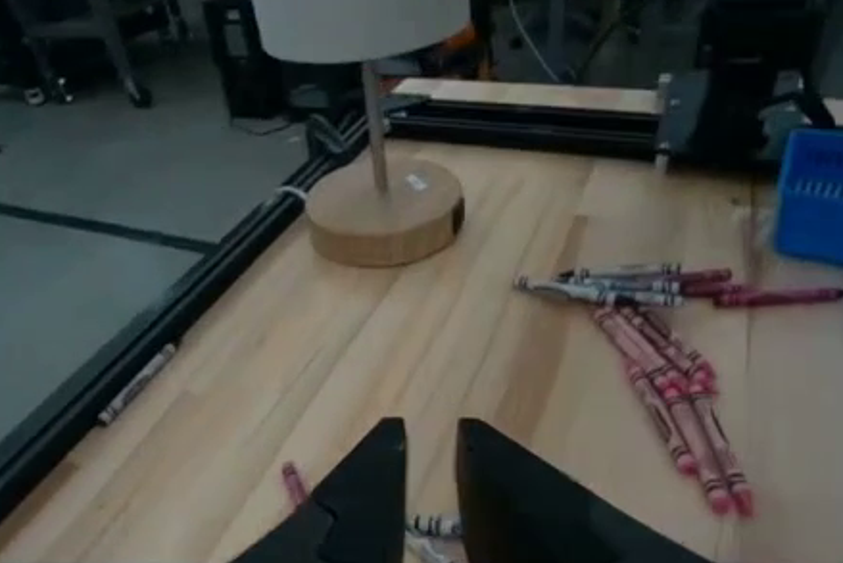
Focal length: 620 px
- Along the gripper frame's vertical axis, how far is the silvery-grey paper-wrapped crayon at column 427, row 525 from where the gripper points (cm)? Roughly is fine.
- Down 15 centimeters.
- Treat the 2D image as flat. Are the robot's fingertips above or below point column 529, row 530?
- Above.
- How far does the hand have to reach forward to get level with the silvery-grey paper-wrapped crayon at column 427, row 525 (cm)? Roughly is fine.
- 18 centimeters.
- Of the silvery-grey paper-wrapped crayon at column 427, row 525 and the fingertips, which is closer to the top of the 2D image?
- The fingertips.
